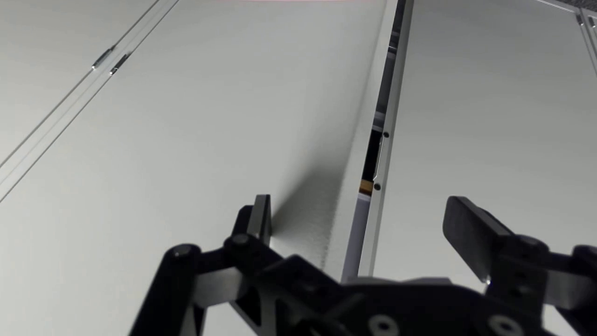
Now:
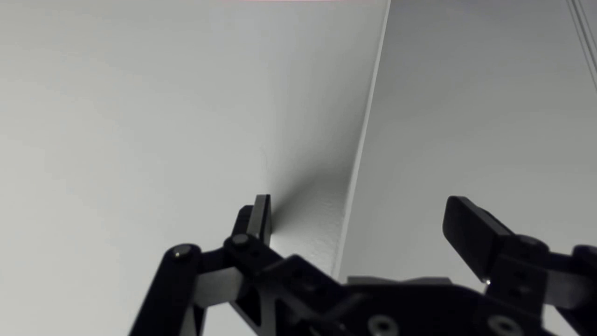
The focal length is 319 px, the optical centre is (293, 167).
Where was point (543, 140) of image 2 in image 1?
[565, 200]
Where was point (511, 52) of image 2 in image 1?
[531, 110]
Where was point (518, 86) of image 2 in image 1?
[538, 146]
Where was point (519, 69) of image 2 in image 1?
[539, 128]
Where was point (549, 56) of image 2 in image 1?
[569, 110]
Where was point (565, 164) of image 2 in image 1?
[587, 223]
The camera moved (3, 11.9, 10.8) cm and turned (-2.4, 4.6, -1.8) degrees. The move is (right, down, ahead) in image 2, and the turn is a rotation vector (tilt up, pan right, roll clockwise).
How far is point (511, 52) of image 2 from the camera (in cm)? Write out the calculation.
Match in image 1: (531, 110)
Lens distortion: small
Corrected for the turn = (531, 110) rotated by (2.4, -4.6, 1.8) degrees = (497, 106)
Disparity in y = 106 - 52 = 54 px
Pixels from centre = 106 - 167 = -61 px
Depth = (focal length * move down - pixels from centre * move ahead) / disparity = (319 * 11.9 - (-61) * 10.8) / 54 = (3796.1 - (-658.8)) / 54 = 4454.9 / 54 = 82.5 cm
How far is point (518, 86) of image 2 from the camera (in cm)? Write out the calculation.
Match in image 1: (538, 146)
Lens distortion: small
Corrected for the turn = (538, 146) rotated by (2.4, -4.6, 1.8) degrees = (501, 141)
Disparity in y = 141 - 86 = 55 px
Pixels from centre = 141 - 167 = -26 px
Depth = (focal length * move down - pixels from centre * move ahead) / disparity = (319 * 11.9 - (-26) * 10.8) / 55 = (3796.1 - (-280.8)) / 55 = 4076.9 / 55 = 74.1 cm
